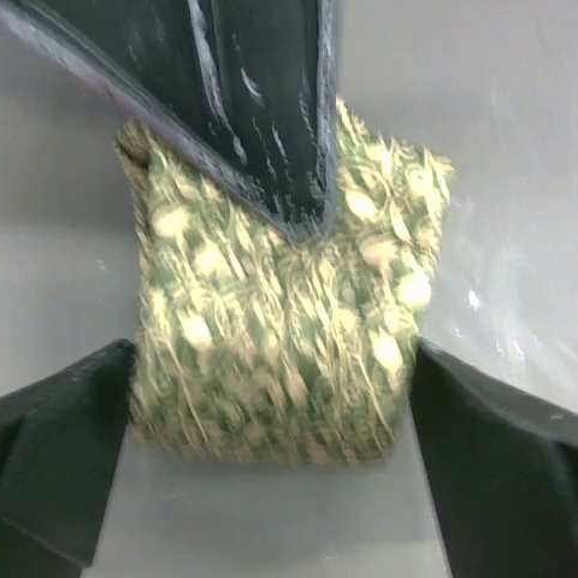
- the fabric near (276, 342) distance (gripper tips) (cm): 4.3
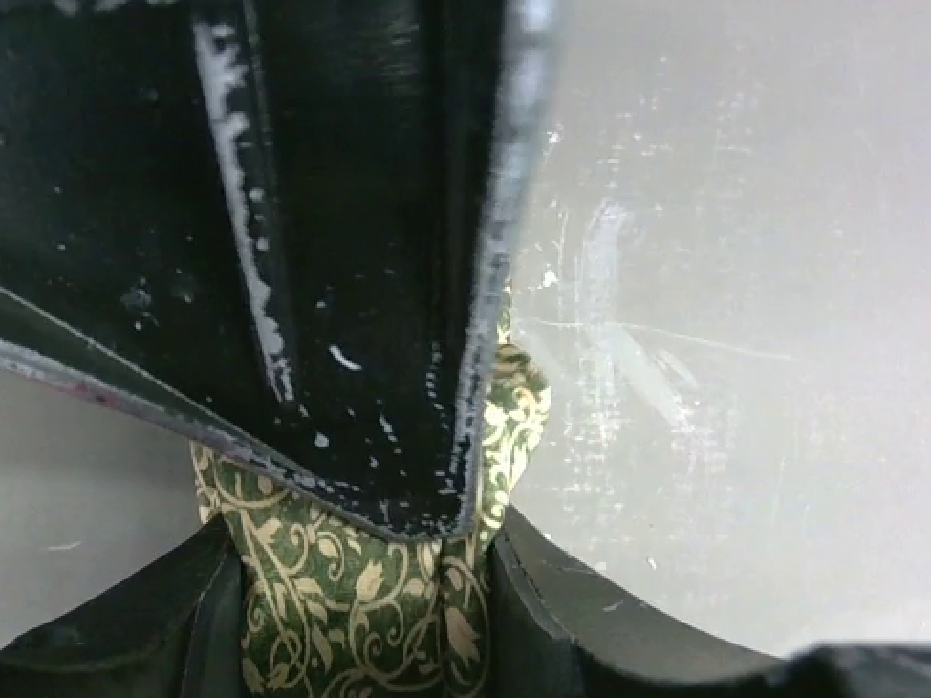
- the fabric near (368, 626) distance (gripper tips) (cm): 4.0
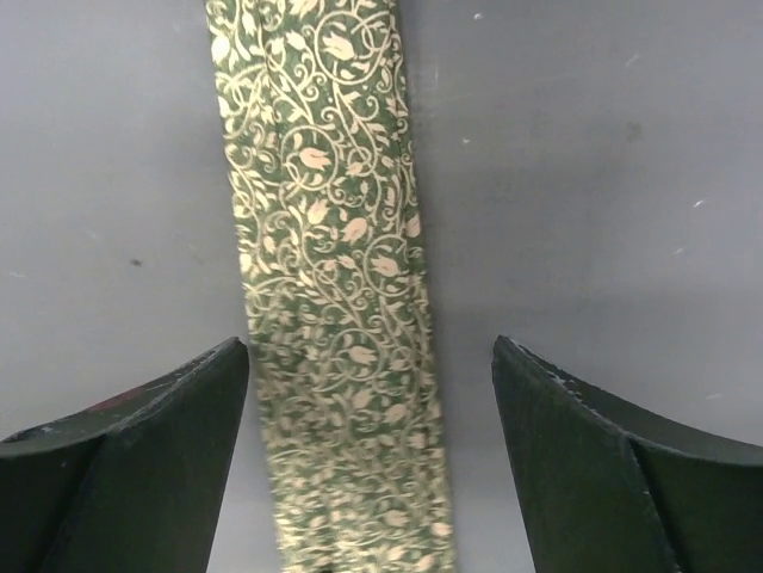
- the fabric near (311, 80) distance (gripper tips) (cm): 8.2
